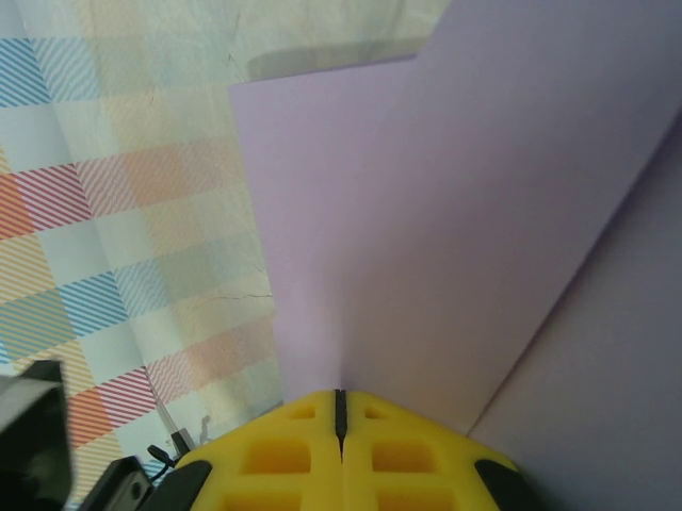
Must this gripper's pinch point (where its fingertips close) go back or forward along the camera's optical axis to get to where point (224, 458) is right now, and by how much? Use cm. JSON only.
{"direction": "back", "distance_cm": 2.9}

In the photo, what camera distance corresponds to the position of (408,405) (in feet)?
0.256

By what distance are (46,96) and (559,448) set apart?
2.370ft

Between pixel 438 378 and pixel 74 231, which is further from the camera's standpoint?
pixel 74 231

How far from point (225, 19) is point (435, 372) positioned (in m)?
0.085

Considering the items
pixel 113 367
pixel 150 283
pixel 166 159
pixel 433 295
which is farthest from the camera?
pixel 113 367

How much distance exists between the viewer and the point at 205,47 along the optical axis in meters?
0.104

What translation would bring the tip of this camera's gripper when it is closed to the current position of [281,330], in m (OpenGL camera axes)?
(-0.016, 0.016, -0.016)

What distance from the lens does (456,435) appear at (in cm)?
7.0

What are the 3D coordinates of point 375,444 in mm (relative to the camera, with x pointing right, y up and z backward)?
(7, -31, -69)

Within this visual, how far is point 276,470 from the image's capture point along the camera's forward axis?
7.2cm

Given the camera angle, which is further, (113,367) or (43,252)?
(113,367)

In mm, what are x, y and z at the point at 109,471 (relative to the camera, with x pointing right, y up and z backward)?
(-89, -84, -162)

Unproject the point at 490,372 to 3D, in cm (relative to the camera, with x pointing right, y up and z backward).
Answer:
(2.2, -1.6, -5.9)

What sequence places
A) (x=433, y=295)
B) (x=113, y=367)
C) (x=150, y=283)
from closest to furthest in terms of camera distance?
(x=433, y=295) → (x=150, y=283) → (x=113, y=367)

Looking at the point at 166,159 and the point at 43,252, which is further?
the point at 43,252

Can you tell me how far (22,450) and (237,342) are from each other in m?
0.076

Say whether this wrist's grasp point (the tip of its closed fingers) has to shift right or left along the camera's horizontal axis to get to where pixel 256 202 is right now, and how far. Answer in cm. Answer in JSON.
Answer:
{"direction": "left", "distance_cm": 2.0}

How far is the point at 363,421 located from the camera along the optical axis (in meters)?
0.075

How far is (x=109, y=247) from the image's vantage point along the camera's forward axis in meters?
0.533

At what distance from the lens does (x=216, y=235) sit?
0.474 feet

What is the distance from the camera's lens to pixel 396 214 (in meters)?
0.063

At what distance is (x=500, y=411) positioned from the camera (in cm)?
6.1

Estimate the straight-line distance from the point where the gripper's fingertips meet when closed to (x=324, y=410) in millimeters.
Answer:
15

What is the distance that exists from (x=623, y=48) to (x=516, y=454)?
0.174 ft

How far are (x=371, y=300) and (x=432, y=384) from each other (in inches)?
0.69
